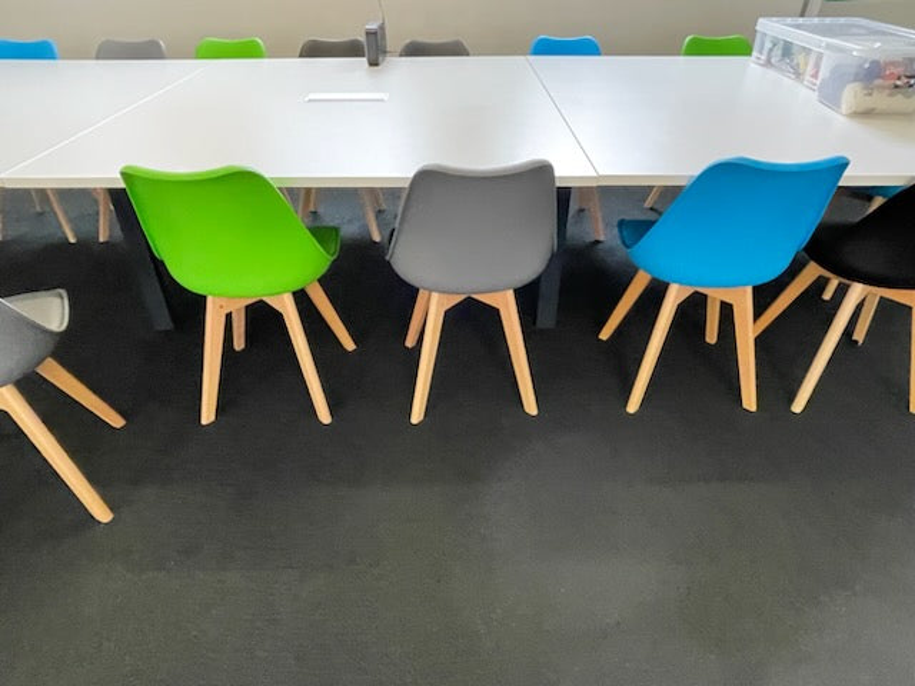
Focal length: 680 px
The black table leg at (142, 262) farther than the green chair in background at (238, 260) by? About 0.58 m
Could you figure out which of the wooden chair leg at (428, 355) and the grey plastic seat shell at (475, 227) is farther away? The wooden chair leg
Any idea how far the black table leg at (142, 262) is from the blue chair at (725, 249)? About 1.93 m
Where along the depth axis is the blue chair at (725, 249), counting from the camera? About 1.87 m
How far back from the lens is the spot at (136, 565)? About 1.80 m
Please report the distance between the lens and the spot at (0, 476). About 2.02 m
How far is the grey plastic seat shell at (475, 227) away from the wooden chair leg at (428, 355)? About 0.50 m
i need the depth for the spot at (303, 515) About 1.93 m
